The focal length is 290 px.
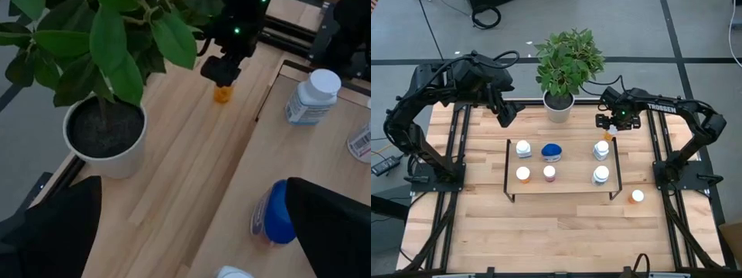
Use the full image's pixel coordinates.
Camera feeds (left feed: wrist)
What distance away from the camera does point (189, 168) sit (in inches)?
22.27

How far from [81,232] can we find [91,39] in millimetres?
135

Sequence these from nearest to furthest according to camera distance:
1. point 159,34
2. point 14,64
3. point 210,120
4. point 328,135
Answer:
point 159,34 < point 14,64 < point 328,135 < point 210,120

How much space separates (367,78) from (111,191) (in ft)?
1.984

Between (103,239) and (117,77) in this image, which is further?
(103,239)

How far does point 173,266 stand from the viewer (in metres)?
0.484

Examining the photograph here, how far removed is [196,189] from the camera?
547mm

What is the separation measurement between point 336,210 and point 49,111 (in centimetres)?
172.7

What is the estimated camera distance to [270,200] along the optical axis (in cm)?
30.7

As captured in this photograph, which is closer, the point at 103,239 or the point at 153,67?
the point at 153,67

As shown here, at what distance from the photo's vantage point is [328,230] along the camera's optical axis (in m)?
0.085

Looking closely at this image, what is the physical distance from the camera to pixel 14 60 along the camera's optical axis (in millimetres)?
242

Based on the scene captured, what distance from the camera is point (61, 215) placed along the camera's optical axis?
73 mm

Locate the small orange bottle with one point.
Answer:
(223, 93)

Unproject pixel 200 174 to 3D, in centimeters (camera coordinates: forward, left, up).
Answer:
(56.1, -2.8, -6.7)

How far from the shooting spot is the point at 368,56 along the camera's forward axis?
678 mm

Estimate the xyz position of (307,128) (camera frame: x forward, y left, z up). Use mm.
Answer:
(443, -182, 16)

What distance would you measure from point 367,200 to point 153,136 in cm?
37.6
